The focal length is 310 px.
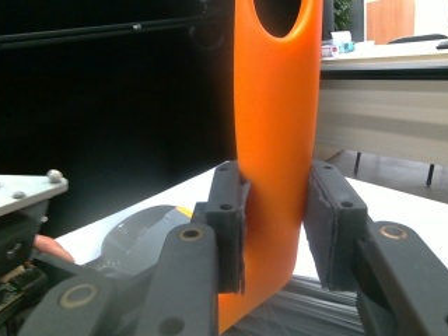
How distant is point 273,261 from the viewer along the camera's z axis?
112 mm

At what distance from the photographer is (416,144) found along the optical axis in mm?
1346

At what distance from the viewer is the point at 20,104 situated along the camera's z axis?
1053 millimetres

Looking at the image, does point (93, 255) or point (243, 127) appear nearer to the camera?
point (243, 127)

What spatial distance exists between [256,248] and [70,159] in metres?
1.195

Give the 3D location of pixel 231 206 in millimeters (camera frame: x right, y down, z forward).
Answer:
(2, 10, 75)

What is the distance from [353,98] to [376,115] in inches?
5.65

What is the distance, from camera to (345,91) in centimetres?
153.7

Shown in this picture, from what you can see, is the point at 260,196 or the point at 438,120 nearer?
the point at 260,196

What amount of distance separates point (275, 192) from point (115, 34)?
1.301 meters

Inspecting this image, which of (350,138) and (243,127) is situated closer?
(243,127)

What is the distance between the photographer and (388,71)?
40.33 inches

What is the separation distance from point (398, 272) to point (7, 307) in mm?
172

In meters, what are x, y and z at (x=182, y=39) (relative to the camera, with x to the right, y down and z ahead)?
(-0.183, -0.577, 1.382)

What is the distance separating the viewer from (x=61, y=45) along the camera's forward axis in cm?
110.0

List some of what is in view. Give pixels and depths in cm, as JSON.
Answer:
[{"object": "handle", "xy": [272, 174], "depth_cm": 9.0}]

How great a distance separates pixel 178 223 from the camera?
47.2 centimetres

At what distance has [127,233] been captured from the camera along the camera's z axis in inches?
17.56
